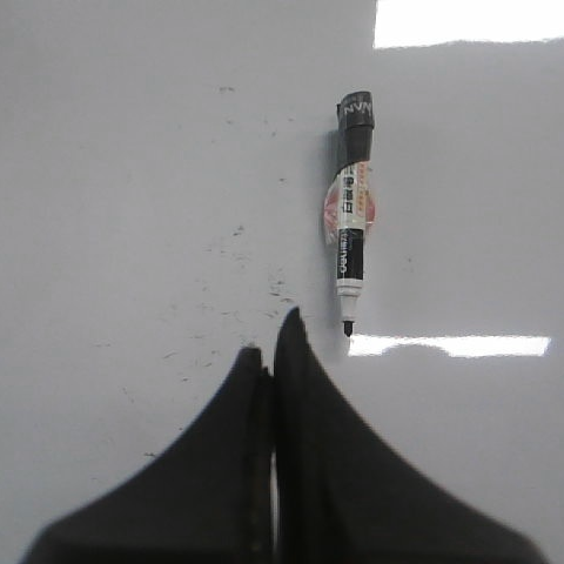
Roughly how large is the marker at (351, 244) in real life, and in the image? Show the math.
Real size: about 13.7 cm
Edges: (348, 336), (356, 92)
Size in pixels = sqrt((356 - 348)^2 + (336 - 92)^2) = 244 px
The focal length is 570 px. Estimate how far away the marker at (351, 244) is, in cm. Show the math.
Depth = focal length * real size / size in pixels = 570 * 13.7 / 244 = 32.0 cm
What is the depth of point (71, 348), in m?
0.333
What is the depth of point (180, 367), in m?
0.328
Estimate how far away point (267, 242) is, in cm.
34.0
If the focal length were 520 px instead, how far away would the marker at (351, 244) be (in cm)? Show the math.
Depth = focal length * real size / size in pixels = 520 * 13.7 / 244 = 29.2 cm
